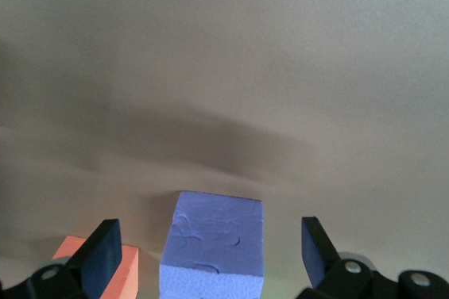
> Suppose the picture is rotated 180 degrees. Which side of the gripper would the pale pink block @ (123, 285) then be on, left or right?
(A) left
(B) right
B
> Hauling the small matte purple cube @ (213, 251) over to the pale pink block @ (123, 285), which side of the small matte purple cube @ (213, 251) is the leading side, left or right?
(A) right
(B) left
B
